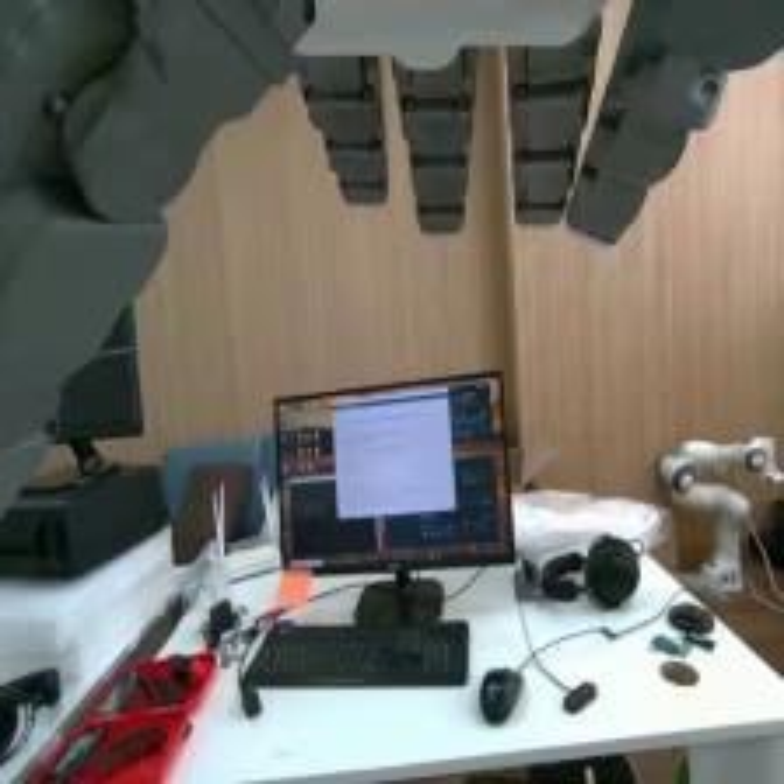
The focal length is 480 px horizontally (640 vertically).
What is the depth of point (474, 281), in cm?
263.8
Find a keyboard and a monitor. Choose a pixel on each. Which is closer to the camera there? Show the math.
Keyboard: at (428, 656), depth ≈ 91.8 cm
Monitor: at (411, 477), depth ≈ 108.5 cm
Depths: 91.8 < 108.5
Closer to the camera: keyboard
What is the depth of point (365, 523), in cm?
109.8
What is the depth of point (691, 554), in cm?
263.5
